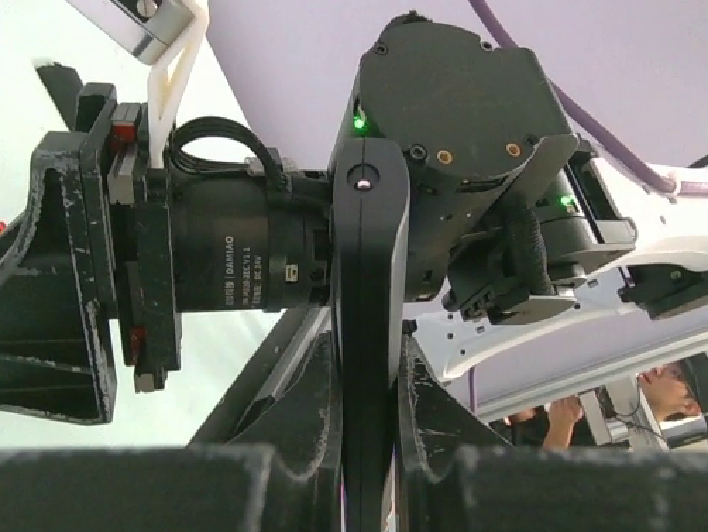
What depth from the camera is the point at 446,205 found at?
160mm

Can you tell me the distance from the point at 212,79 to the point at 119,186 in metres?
0.584

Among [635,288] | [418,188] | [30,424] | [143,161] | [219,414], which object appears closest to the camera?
[418,188]

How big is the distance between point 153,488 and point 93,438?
32.9cm

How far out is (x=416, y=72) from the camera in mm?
149

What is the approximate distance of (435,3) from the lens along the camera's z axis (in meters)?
0.740

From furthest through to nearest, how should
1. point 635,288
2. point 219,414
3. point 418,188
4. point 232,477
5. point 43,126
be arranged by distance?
point 219,414, point 635,288, point 43,126, point 418,188, point 232,477

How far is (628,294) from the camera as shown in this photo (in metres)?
0.419

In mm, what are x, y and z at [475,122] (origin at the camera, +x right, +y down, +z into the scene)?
(33, -39, 149)

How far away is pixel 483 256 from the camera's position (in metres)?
0.225

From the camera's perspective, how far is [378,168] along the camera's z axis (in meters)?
0.095

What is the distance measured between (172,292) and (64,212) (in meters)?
0.041

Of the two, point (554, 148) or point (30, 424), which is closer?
point (554, 148)

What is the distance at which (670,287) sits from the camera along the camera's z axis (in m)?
0.398

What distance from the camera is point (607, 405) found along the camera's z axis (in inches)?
40.37

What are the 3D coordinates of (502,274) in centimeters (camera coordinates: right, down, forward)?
(6.0, 0.3, 22.0)

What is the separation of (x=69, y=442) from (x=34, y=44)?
28.6 centimetres

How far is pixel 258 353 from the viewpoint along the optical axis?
1.812 ft

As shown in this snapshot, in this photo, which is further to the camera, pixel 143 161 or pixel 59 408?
pixel 59 408

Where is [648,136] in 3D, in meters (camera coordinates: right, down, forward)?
(0.410, -0.181, 0.743)

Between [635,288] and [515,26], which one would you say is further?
[515,26]

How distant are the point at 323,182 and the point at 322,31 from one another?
0.640 metres

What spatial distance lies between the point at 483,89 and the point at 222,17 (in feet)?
2.419
